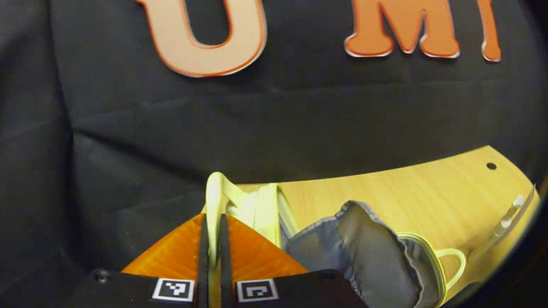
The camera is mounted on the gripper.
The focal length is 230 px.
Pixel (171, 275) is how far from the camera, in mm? about 74 millimeters
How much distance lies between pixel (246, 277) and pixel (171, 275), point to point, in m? about 0.030 meters
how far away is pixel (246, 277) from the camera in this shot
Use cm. about 8.1 centimeters
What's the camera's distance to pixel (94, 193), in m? about 0.540 meters
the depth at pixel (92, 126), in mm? about 524 millimeters
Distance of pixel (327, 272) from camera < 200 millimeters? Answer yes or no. yes
